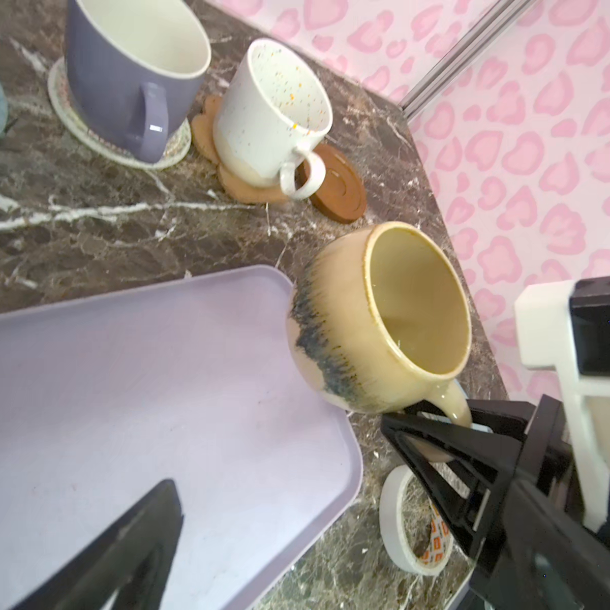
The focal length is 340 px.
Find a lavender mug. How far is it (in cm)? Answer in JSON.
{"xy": [124, 77], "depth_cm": 22.5}
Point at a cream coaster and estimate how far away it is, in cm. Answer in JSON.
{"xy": [178, 145], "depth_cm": 32.1}
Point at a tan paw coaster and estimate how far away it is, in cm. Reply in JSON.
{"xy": [246, 193], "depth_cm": 35.5}
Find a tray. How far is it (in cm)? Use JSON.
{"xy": [32, 414], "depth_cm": 19.9}
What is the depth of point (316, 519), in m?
0.29
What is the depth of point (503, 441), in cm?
16.7
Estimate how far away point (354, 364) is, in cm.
17.1
